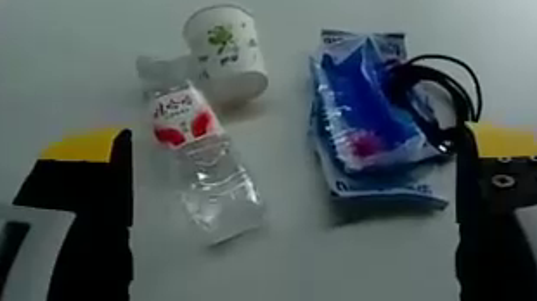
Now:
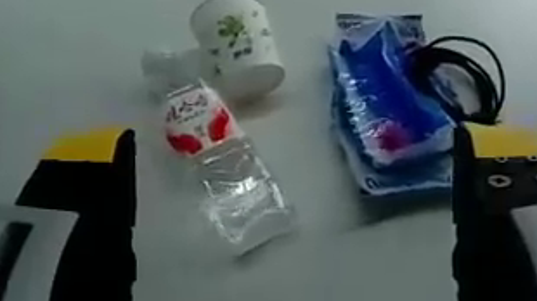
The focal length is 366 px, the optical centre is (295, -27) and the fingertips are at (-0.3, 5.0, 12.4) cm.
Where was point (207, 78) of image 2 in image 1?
[194, 81]
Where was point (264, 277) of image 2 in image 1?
[237, 268]
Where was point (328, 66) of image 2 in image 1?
[310, 78]
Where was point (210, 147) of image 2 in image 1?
[192, 141]
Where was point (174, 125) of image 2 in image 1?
[160, 120]
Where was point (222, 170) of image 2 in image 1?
[201, 162]
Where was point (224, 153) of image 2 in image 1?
[204, 147]
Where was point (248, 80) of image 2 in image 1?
[234, 85]
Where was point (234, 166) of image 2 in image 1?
[212, 160]
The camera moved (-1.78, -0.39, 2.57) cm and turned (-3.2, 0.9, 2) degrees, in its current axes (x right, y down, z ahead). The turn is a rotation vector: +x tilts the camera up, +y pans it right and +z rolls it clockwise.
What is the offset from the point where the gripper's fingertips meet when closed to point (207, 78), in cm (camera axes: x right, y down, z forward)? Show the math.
Same point in image 1: (194, 81)
Lens distortion: too large to triangulate
Depth ≈ 27.8 cm
Right of the camera ≈ -7.0 cm
Down from the camera ≈ 8.4 cm
From the fingertips = (right, down, depth) - fingertips = (-7.0, 8.4, 27.8) - (-0.3, 5.0, 12.4) = (-6.7, 3.4, 15.4) cm
Between the fingers? no
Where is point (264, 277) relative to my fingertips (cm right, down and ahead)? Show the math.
Same point in image 1: (237, 268)
Lens distortion: too large to triangulate
Depth ≈ 18.2 cm
Right of the camera ≈ -2.1 cm
Down from the camera ≈ 20.5 cm
From the fingertips = (right, down, depth) - fingertips = (-2.1, 20.5, 18.2) - (-0.3, 5.0, 12.4) = (-1.8, 15.5, 5.8) cm
Between the fingers? no
